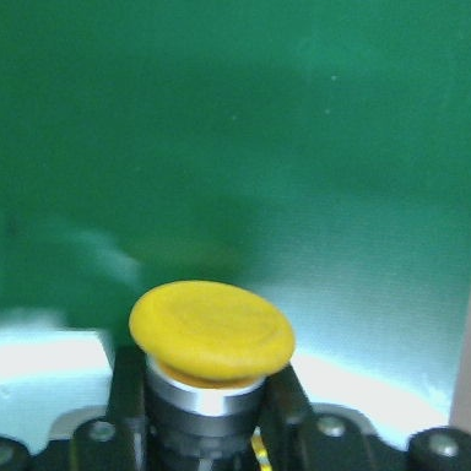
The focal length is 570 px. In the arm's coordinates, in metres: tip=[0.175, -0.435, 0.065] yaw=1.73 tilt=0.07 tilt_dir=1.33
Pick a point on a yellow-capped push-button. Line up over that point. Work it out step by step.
Yellow-capped push-button: pixel (207, 330)
Spot straight below the gripper: (199, 386)
Gap right in the image ≈ -0.001 m
Gap up in the image ≈ 0.025 m
Image right, in the arm's axes = (cos(yaw), sin(yaw)) = (cos(1.73), sin(1.73)) = (-0.159, 0.987)
Image up, in the arm's axes = (-sin(yaw), cos(yaw)) = (-0.987, -0.159)
Move = gap right × image right + gap up × image up = -0.001 × (-0.159, 0.987) + 0.025 × (-0.987, -0.159) = (-0.025, -0.005) m
Goal = tip + move = (0.175, -0.435) + (-0.025, -0.005) = (0.150, -0.440) m
Distance to move = √((-0.025)² + (-0.005)²) = 0.025 m
Lined up before moving (within 0.02 m)? 0.025 ≥ 0.02, so no
